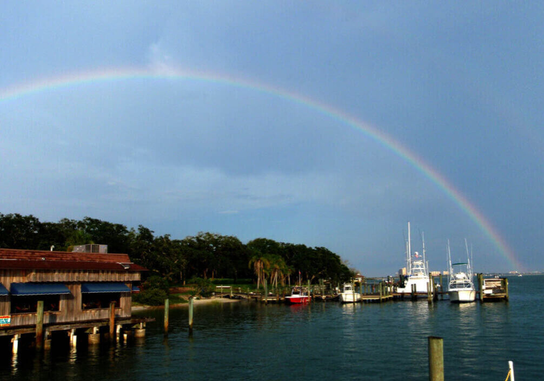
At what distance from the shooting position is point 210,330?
51.7m

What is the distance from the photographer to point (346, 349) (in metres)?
39.1

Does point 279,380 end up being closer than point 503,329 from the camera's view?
Yes

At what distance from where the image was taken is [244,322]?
59.6 metres

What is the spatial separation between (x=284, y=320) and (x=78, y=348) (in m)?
30.6

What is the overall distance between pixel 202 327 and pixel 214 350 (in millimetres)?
15991

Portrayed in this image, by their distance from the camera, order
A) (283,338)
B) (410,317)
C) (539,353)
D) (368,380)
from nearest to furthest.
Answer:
1. (368,380)
2. (539,353)
3. (283,338)
4. (410,317)

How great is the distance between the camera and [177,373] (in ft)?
98.7

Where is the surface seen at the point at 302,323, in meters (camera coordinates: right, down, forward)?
(3.95, 17.23, 58.19)

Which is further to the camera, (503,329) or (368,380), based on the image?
(503,329)

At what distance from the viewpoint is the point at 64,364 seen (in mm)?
32250

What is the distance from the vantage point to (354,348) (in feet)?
130

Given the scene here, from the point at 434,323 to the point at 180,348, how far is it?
108 feet

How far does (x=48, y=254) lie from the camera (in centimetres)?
3716

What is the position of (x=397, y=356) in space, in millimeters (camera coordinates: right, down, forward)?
(9736, 12932, 35000)

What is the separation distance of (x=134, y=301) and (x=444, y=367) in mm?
59831

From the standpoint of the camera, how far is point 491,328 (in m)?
49.6

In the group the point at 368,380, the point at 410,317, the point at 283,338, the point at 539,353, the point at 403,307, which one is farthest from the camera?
the point at 403,307

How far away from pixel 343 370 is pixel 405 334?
1906cm

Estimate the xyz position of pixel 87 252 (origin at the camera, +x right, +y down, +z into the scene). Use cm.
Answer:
(-1753, 588, 4272)

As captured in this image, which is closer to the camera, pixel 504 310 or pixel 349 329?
pixel 349 329

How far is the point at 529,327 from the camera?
50438 mm

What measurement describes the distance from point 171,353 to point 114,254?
11.8m
